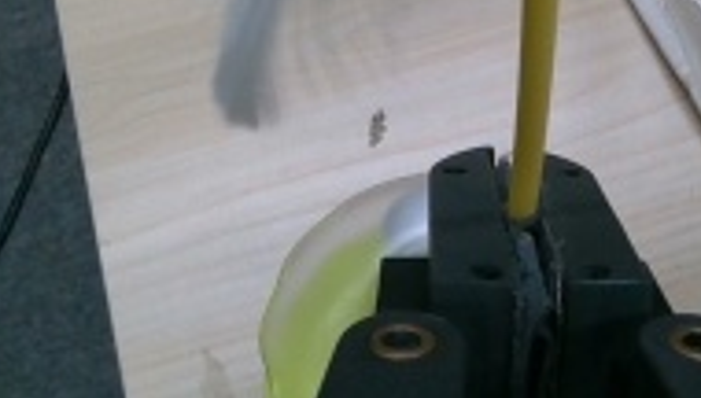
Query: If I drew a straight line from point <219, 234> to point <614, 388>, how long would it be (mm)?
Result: 234 mm.
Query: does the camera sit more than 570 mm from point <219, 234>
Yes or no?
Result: No.
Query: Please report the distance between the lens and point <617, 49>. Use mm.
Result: 309 mm.
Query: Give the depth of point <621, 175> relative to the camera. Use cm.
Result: 29.2 cm.
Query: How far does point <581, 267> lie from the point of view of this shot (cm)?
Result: 8.5 cm.
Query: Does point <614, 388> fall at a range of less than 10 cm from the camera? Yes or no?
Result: Yes.
